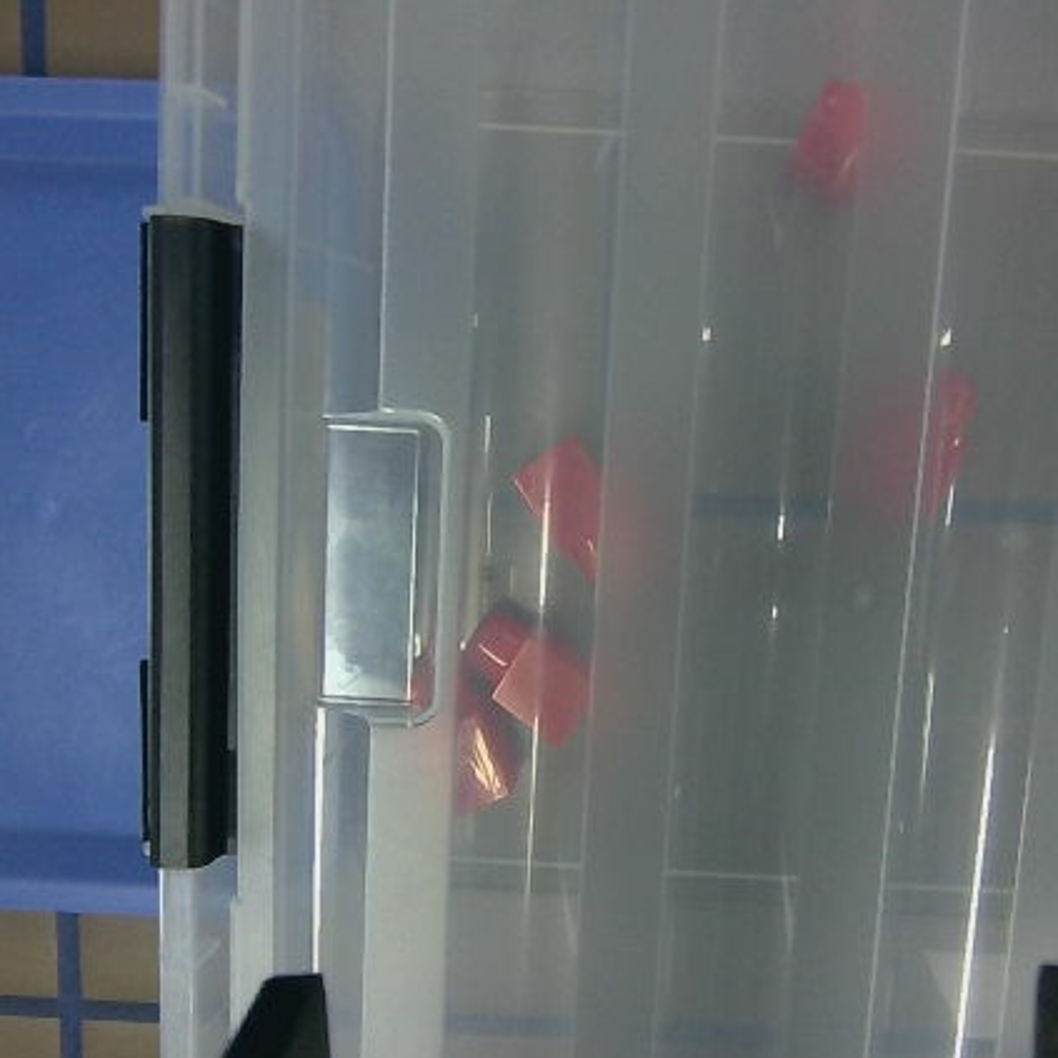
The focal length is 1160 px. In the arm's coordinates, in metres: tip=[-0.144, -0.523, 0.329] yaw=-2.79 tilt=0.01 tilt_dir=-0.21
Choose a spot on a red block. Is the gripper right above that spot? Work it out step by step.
Red block: at (824, 166)
Going straight down, the gripper lands at: (629, 632)
Gap right in the image ≈ 0.046 m
Gap up in the image ≈ 0.143 m
Image right, in the arm's axes = (cos(yaw), sin(yaw)) = (cos(-2.79), sin(-2.79)) = (-0.939, -0.344)
Image up, in the arm's axes = (-sin(yaw), cos(yaw)) = (0.344, -0.939)
Move = gap right × image right + gap up × image up = 0.046 × (-0.939, -0.344) + 0.143 × (0.344, -0.939) = (0.006, -0.150) m
Goal = tip + move = (-0.144, -0.523) + (0.006, -0.150) = (-0.138, -0.673) m
Distance to move = √(0.006² + (-0.150)²) = 0.150 m
Lined up (within 0.02 m)? 0.150 ≥ 0.02, so no
